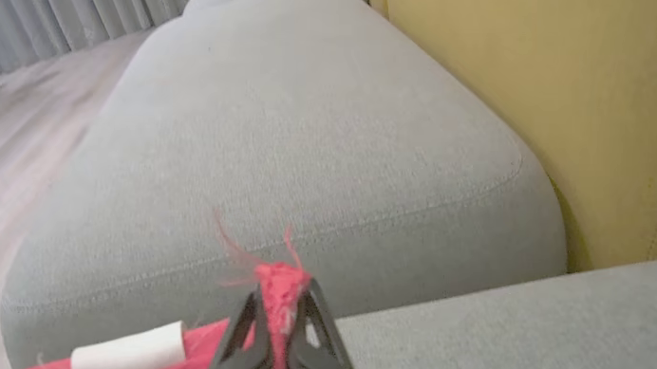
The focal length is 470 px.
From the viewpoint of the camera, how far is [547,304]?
0.865ft

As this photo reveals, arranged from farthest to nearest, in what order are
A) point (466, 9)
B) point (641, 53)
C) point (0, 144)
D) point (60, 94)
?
1. point (60, 94)
2. point (0, 144)
3. point (466, 9)
4. point (641, 53)

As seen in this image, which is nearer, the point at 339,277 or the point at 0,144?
the point at 339,277

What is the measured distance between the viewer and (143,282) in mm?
391

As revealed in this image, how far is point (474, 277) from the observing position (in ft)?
1.34

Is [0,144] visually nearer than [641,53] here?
No

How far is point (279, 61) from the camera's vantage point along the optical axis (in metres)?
0.70

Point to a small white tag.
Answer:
[127, 355]

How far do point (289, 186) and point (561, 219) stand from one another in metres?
0.24

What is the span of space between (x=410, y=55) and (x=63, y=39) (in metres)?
3.38

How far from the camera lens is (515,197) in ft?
1.38

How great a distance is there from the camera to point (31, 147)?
70.20 inches

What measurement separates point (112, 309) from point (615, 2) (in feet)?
1.48

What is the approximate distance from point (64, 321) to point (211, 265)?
0.15 metres

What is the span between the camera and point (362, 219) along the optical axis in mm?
402

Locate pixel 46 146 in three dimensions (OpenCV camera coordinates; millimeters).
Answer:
(-1100, -156, 1759)

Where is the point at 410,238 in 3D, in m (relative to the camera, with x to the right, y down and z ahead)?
(0.069, 0.046, 0.400)

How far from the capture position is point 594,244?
0.43m
